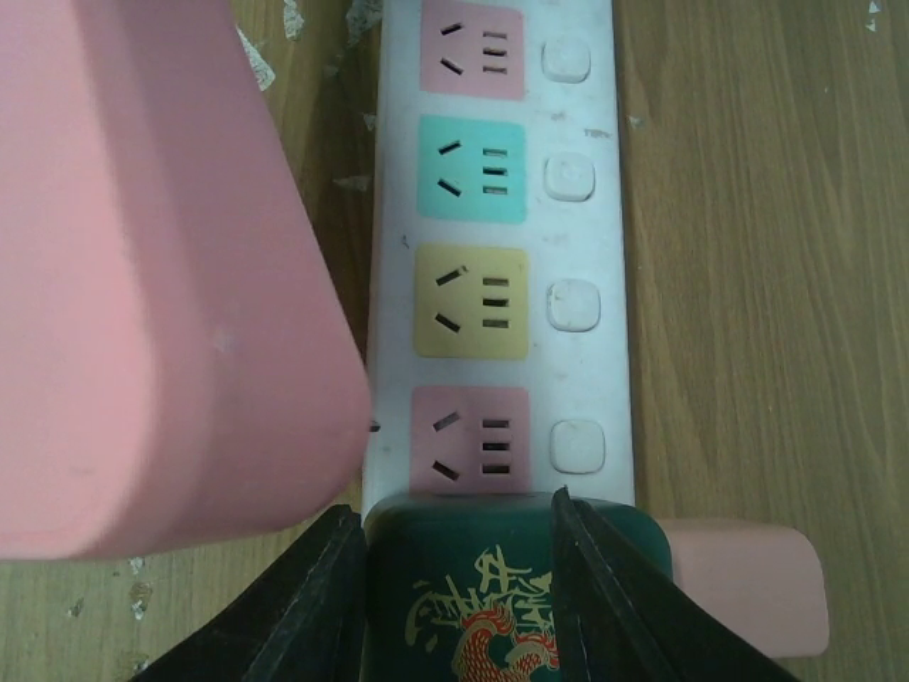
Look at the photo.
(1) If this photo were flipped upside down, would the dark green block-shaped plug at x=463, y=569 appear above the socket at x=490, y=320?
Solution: yes
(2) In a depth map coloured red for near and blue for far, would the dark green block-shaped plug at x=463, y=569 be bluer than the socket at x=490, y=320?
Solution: no
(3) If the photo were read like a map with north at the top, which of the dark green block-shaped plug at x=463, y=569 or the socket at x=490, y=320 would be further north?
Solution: the socket
